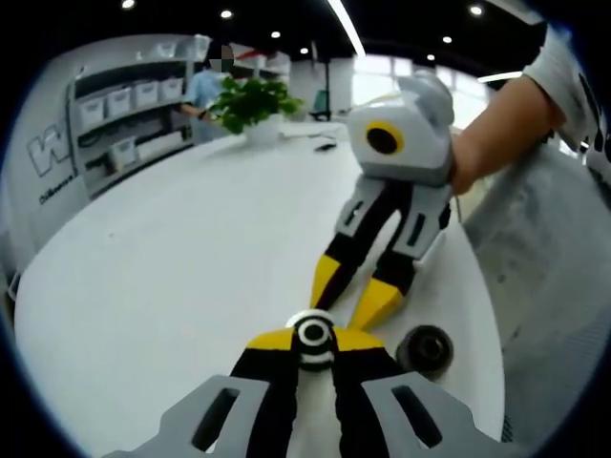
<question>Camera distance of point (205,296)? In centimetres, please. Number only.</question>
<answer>16.7</answer>
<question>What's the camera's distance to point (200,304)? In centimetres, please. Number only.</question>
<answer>15.8</answer>
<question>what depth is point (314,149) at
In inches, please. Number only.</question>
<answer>24.8</answer>
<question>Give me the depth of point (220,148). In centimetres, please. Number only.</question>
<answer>81.8</answer>
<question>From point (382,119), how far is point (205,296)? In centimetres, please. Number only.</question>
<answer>20.4</answer>
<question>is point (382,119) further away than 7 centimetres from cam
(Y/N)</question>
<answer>Y</answer>
